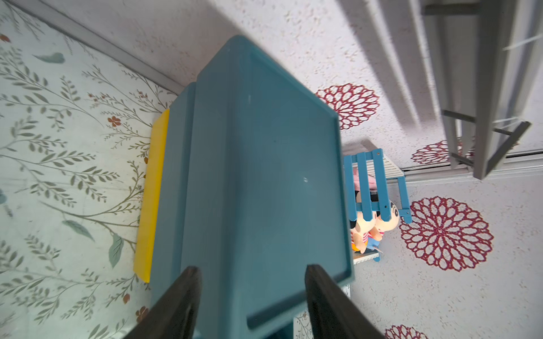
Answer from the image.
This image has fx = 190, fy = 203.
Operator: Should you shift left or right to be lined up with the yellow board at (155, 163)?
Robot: left
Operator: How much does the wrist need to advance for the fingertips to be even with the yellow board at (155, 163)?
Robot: 16 cm forward.
